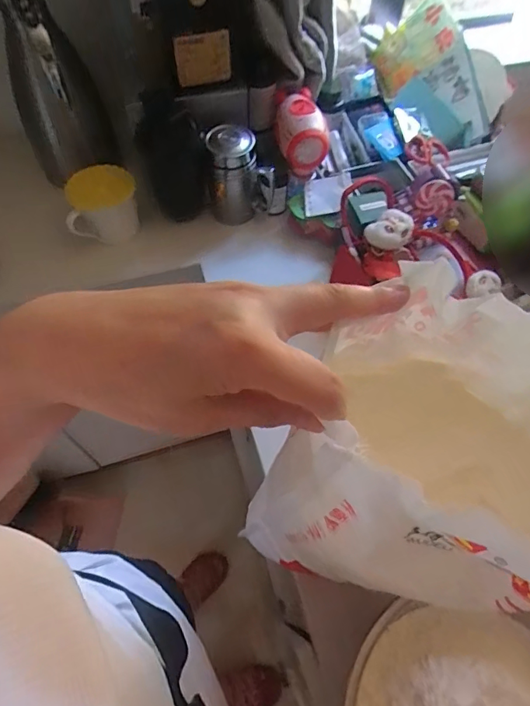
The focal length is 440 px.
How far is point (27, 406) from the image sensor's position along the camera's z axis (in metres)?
0.201

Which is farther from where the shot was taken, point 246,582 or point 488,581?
point 246,582

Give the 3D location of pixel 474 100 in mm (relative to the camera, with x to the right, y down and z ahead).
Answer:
(350, -421, 729)

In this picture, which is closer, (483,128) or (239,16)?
(239,16)

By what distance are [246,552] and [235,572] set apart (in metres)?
0.069

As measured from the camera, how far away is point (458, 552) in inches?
10.02

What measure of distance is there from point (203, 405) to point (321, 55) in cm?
74.3

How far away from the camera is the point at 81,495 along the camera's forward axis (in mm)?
1225

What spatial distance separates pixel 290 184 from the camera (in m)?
0.716

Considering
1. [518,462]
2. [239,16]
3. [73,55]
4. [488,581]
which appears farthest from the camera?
[73,55]

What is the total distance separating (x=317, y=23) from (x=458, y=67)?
0.896 feet

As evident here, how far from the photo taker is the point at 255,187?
693 millimetres

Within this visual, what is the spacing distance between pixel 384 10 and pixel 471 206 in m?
0.527

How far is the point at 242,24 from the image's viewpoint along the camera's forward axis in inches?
24.48

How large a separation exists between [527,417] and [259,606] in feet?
4.260

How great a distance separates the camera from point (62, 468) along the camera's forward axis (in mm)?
1164

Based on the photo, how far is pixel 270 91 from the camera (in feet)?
2.272

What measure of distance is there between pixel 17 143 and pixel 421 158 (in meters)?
0.751

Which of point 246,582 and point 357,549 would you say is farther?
point 246,582

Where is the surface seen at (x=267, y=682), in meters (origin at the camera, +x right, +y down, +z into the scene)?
(0.005, 0.808, 1.072)

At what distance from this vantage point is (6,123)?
789mm

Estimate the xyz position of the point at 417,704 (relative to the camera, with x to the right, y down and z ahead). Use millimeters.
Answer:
(134, 309, 384)

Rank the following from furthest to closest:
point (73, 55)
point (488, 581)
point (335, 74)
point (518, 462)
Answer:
point (335, 74)
point (73, 55)
point (518, 462)
point (488, 581)
